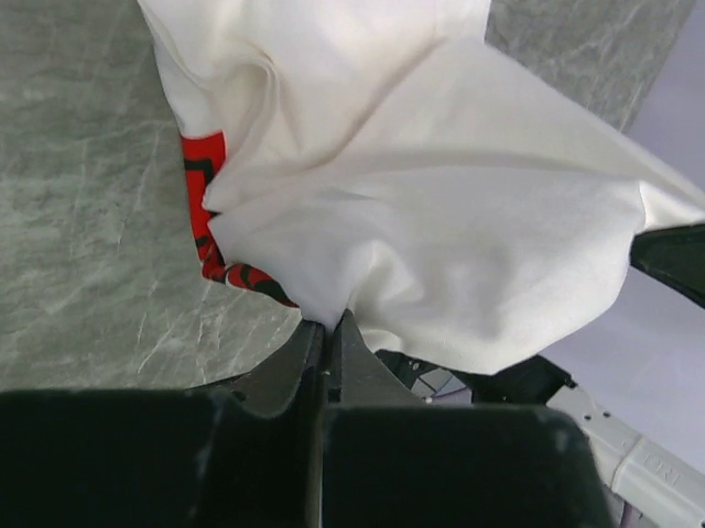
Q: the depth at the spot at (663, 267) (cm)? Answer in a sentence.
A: The spot at (663, 267) sits 19.0 centimetres from the camera.
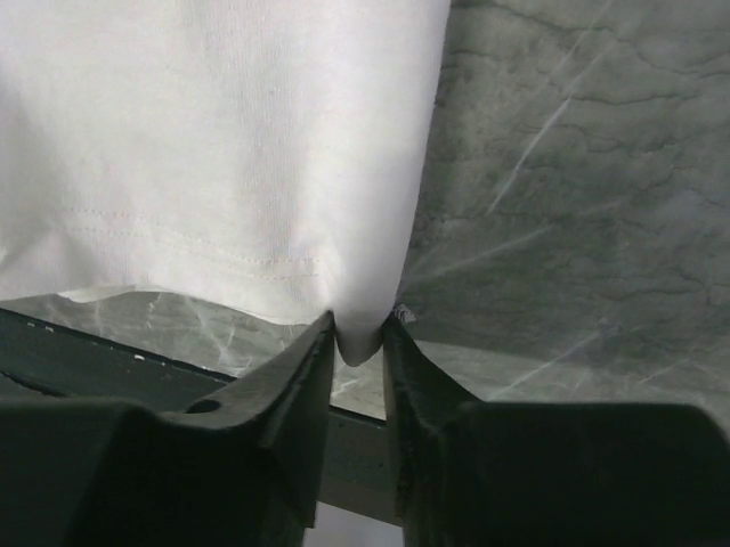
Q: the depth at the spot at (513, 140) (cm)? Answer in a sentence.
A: The spot at (513, 140) sits 9.7 centimetres from the camera.
